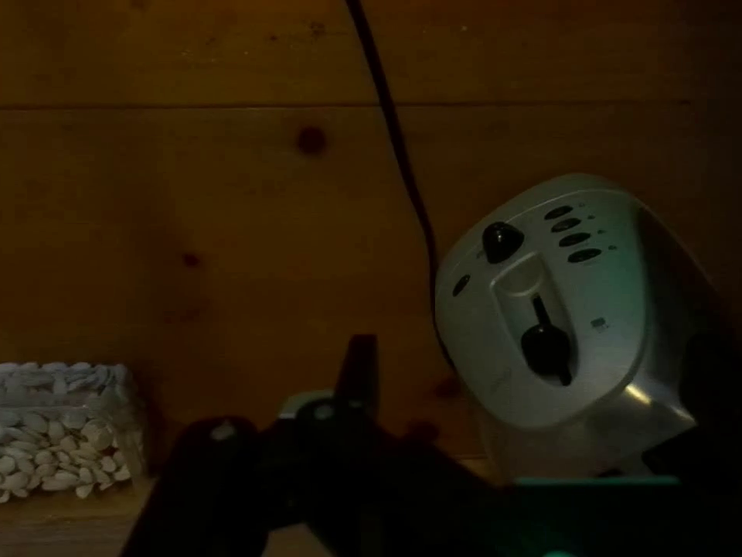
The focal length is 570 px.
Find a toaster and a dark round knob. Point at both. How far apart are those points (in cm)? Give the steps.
Toaster: at (575, 295), depth ≈ 26.0 cm
Dark round knob: at (503, 238), depth ≈ 30.6 cm
Offset in the image plane ≈ 4.0 cm
Depth offset = 30.6 - 26.0 = 4.6 cm
Straight-line distance = √(offset in the image plane² + depth offset²) = √(4.0² + 4.6²) = 6.1 cm
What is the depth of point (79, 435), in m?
0.444
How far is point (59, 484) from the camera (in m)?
0.473
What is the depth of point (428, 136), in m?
0.361
